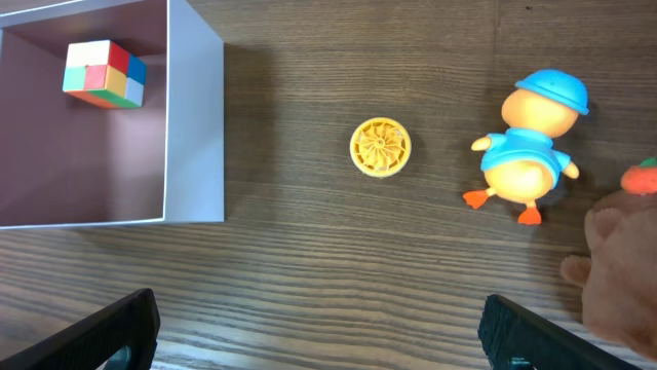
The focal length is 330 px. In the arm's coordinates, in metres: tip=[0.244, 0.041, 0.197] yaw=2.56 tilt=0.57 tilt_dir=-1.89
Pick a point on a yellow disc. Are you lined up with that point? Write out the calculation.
Yellow disc: pixel (380, 145)
Where the gripper would land: (363, 249)
Gap right in the image ≈ 0.016 m
Gap up in the image ≈ 0.089 m
Image right, in the arm's axes = (cos(yaw), sin(yaw)) = (cos(2.56), sin(2.56)) = (-0.836, 0.549)
Image up, in the arm's axes = (-sin(yaw), cos(yaw)) = (-0.549, -0.836)
Move = gap right × image right + gap up × image up = 0.016 × (-0.836, 0.549) + 0.089 × (-0.549, -0.836) = (-0.062, -0.066) m
New position = tip + move = (0.244, 0.041) + (-0.062, -0.066) = (0.182, -0.025) m
Distance to move = √((-0.062)² + (-0.066)²) = 0.091 m
Lined up (within 0.02 m)? 0.091 ≥ 0.02, so no
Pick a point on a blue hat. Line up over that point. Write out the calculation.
Blue hat: pixel (552, 83)
Where the gripper would land: (363, 249)
Gap right in the image ≈ 0.141 m
Gap up in the image ≈ 0.126 m
Image right, in the arm's axes = (cos(yaw), sin(yaw)) = (cos(2.56), sin(2.56)) = (-0.836, 0.549)
Image up, in the arm's axes = (-sin(yaw), cos(yaw)) = (-0.549, -0.836)
Move = gap right × image right + gap up × image up = 0.141 × (-0.836, 0.549) + 0.126 × (-0.549, -0.836) = (-0.187, -0.028) m
New position = tip + move = (0.244, 0.041) + (-0.187, -0.028) = (0.057, 0.013) m
Distance to move = √((-0.187)² + (-0.028)²) = 0.189 m
Already lined up (within 0.02 m)? 0.189 ≥ 0.02, so no
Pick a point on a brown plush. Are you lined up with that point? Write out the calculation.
Brown plush: pixel (614, 275)
Where the gripper would land: (363, 249)
Gap right in the image ≈ 0.173 m
Gap up in the image ≈ -0.010 m
Image right, in the arm's axes = (cos(yaw), sin(yaw)) = (cos(2.56), sin(2.56)) = (-0.836, 0.549)
Image up, in the arm's axes = (-sin(yaw), cos(yaw)) = (-0.549, -0.836)
Move = gap right × image right + gap up × image up = 0.173 × (-0.836, 0.549) + (-0.010) × (-0.549, -0.836) = (-0.139, 0.103) m
New position = tip + move = (0.244, 0.041) + (-0.139, 0.103) = (0.105, 0.144) m
Distance to move = √((-0.139)² + 0.103²) = 0.173 m
Lined up (within 0.02 m)? 0.173 ≥ 0.02, so no
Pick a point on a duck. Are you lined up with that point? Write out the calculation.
Duck: pixel (524, 165)
Where the gripper would land: (363, 249)
Gap right in the image ≈ 0.119 m
Gap up in the image ≈ 0.066 m
Image right, in the arm's axes = (cos(yaw), sin(yaw)) = (cos(2.56), sin(2.56)) = (-0.836, 0.549)
Image up, in the arm's axes = (-sin(yaw), cos(yaw)) = (-0.549, -0.836)
Move = gap right × image right + gap up × image up = 0.119 × (-0.836, 0.549) + 0.066 × (-0.549, -0.836) = (-0.136, 0.010) m
New position = tip + move = (0.244, 0.041) + (-0.136, 0.010) = (0.108, 0.051) m
Distance to move = √((-0.136)² + 0.010²) = 0.136 m
Lined up (within 0.02 m)? 0.136 ≥ 0.02, so no
